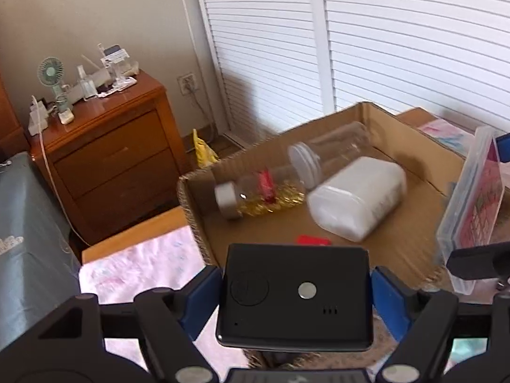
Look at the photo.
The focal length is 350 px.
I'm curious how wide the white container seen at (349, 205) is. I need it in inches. approx. 2.4 inches
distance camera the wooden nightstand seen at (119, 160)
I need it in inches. approx. 39.8 inches
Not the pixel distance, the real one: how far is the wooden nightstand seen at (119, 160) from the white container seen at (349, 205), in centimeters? approx. 93.4 centimeters
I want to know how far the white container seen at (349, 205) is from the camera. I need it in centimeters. approx. 31.4 centimeters
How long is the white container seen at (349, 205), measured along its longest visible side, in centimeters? approx. 9.4 centimeters
